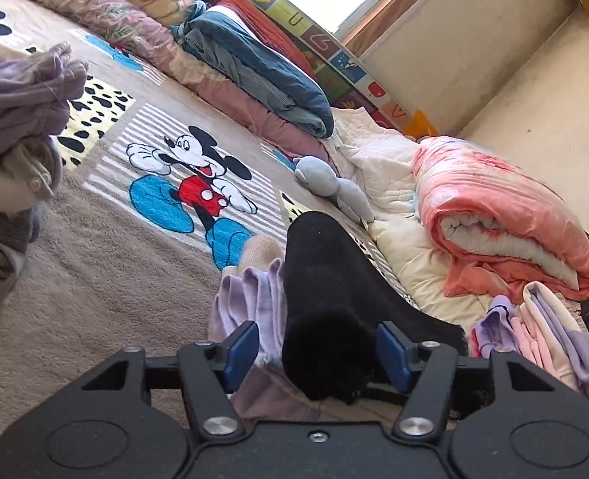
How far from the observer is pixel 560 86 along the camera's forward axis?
1144mm

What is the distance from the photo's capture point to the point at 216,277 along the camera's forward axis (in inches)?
13.26

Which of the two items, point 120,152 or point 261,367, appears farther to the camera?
point 120,152

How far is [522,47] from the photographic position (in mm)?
1306

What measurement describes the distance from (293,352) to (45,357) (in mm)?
160

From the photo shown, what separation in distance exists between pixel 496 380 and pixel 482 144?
175.5cm

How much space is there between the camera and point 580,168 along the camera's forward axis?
0.97 meters

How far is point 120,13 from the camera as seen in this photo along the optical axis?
643 mm

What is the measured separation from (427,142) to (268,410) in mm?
1034

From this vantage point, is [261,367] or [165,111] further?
[165,111]

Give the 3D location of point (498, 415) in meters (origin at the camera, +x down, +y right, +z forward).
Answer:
(0.037, 0.043, 0.053)

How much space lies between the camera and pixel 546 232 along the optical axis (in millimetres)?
636

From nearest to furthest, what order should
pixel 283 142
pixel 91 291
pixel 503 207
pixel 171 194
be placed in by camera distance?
pixel 91 291, pixel 171 194, pixel 503 207, pixel 283 142

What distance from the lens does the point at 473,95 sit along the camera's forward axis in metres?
1.48

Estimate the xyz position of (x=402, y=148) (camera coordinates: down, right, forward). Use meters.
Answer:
(-0.336, 0.387, 1.130)

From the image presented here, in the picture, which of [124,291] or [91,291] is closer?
[91,291]

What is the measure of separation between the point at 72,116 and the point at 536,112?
5.918 feet

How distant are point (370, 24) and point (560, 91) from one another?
3.360 ft

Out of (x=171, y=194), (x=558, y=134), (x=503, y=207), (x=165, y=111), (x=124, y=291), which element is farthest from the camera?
(x=558, y=134)

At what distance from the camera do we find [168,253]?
313 mm

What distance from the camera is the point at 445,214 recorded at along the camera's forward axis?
0.68 m

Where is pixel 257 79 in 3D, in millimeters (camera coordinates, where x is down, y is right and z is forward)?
(-457, -113, 867)

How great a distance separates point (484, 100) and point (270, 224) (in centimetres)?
165.3
